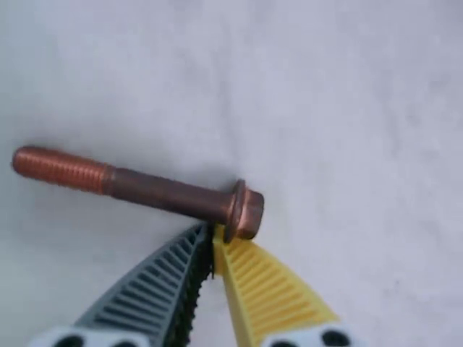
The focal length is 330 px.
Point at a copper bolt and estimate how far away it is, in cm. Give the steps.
Position in the image: (145, 189)
Edges: (30, 146), (261, 218)
Apparent size = sqrt((261 - 30)^2 + (218 - 146)^2) = 242 px
Physical size ≈ 7.9 cm
Depth = focal length * physical size / apparent size = 330 * 7.9 / 242 = 10.8 cm
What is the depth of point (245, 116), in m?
0.10
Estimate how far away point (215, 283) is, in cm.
13.4
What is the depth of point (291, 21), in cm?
9.4
